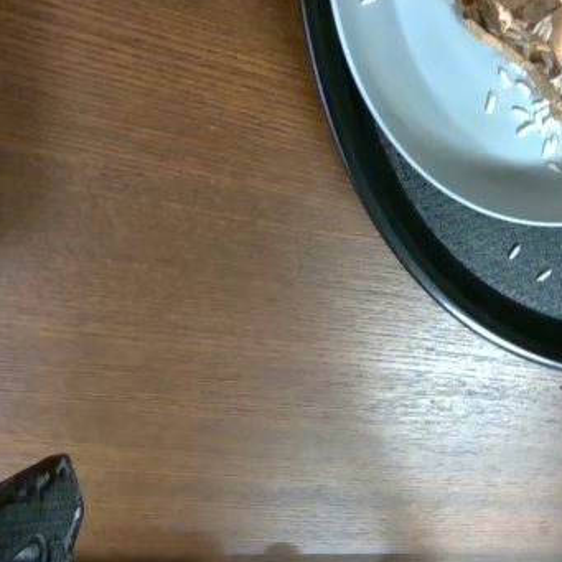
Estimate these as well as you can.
gripper to the shallow black tray at [561, 322]: go left or go right? -> right
Looking down the gripper's axis, how far ahead of the tips is the shallow black tray at [561, 322], in cm? Roughly is fine. Number only. -> 14
